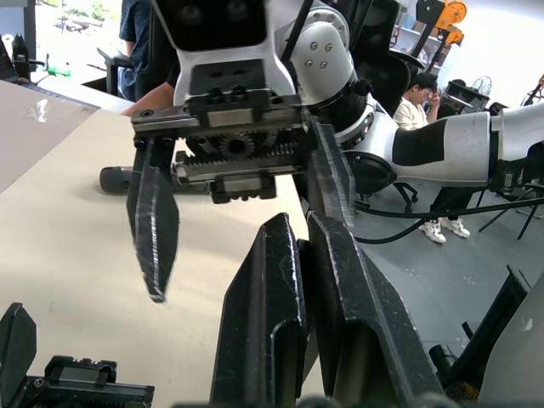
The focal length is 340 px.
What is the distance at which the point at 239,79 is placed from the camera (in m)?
0.13

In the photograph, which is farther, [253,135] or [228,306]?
[253,135]

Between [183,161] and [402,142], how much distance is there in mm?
230

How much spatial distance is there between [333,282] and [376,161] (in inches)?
10.42

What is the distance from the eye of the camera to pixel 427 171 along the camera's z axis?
0.30m

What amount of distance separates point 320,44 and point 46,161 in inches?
14.86

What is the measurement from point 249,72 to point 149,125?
0.05 meters

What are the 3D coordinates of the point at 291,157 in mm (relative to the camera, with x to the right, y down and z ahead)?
(9, -20, 153)

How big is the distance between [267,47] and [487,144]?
223 millimetres

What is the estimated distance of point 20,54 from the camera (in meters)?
0.92

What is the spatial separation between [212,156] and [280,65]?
51 millimetres

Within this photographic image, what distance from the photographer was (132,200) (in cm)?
12.4

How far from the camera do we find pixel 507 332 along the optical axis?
0.896ft

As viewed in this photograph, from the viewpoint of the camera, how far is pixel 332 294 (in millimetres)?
62

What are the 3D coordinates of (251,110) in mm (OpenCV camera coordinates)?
(-8, -36, 132)

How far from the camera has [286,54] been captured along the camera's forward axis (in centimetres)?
22.3

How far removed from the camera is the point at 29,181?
38.2cm

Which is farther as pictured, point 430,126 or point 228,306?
point 430,126

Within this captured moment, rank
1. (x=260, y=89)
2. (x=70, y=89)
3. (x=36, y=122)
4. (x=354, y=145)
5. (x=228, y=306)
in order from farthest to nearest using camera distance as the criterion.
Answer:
1. (x=70, y=89)
2. (x=36, y=122)
3. (x=354, y=145)
4. (x=260, y=89)
5. (x=228, y=306)

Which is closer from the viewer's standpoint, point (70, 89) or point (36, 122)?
point (36, 122)

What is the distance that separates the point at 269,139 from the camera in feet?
0.48

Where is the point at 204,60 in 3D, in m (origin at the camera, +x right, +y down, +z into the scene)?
(-0.028, -0.059, 0.141)

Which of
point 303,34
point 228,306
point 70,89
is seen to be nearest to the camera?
point 228,306
